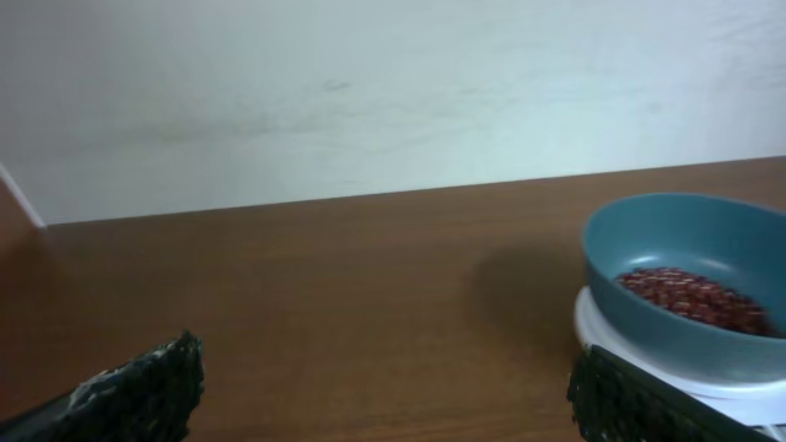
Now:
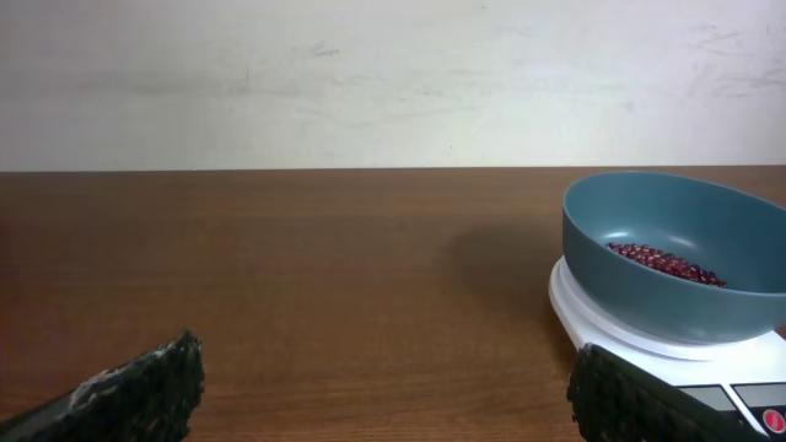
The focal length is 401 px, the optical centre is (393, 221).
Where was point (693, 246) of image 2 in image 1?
[727, 268]
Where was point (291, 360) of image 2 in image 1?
[323, 409]
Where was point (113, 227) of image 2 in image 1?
[152, 276]
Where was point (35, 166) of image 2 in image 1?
[80, 217]
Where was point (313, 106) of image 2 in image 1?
[330, 138]
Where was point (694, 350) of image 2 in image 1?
[730, 388]
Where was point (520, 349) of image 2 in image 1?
[547, 387]
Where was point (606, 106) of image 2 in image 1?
[627, 110]
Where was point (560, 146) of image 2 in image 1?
[582, 154]
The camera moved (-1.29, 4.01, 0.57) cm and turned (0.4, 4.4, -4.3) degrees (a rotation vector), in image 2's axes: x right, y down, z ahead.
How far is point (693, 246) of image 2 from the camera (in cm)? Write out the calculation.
Same point in image 1: (727, 268)
Lens distortion: small
Without the rotation = (727, 268) rotated by (-0.4, -4.4, 4.3) degrees = (674, 290)
Disparity in y = 290 - 246 = 44 px
Pixels from centre = 290 - 221 = 69 px
Depth = (focal length · move down - pixels from centre · move ahead) / disparity = (401 · 4.01 - 69 · 0.57) / 44 = (1608.01 - 39.33) / 44 = 1568.68 / 44 = 35.7 cm
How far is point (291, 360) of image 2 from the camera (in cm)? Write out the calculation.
Same point in image 1: (323, 409)
Lens distortion: small
Without the rotation = (323, 409) rotated by (-0.4, -4.4, 4.3) degrees = (276, 409)
Disparity in y = 409 - 360 = 49 px
Pixels from centre = 409 - 221 = 188 px
Depth = (focal length · move down - pixels from centre · move ahead) / disparity = (401 · 4.01 - 188 · 0.57) / 49 = (1608.01 - 107.16) / 49 = 1500.85 / 49 = 30.6 cm
